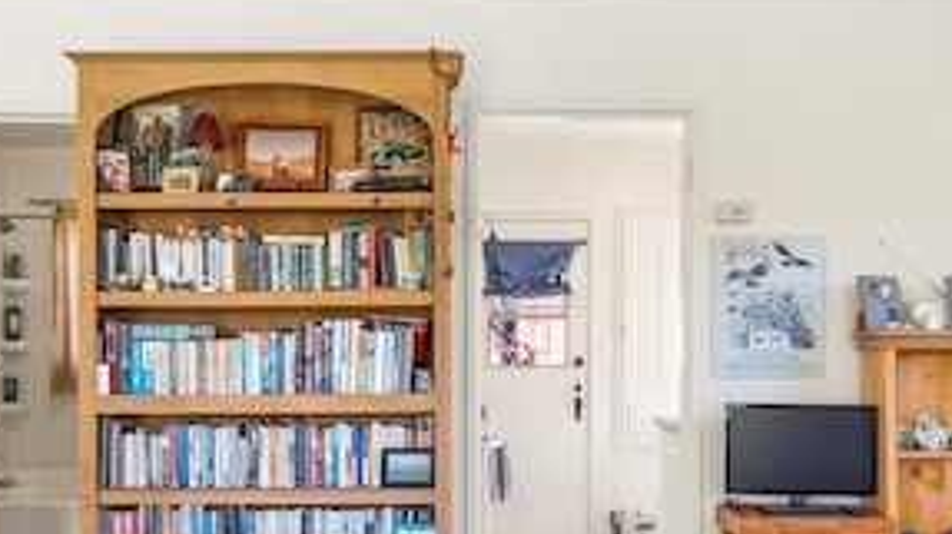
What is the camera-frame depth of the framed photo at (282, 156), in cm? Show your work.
Edges: (240, 156), (325, 156)
Real size across the view ≈ 30.3 cm
Size in the image = 325 − 240 = 85 px
Focal length ≈ 980 px
Depth = focal length × real size / size in the image = 980 × 30.3 / 85 = 349.3 cm
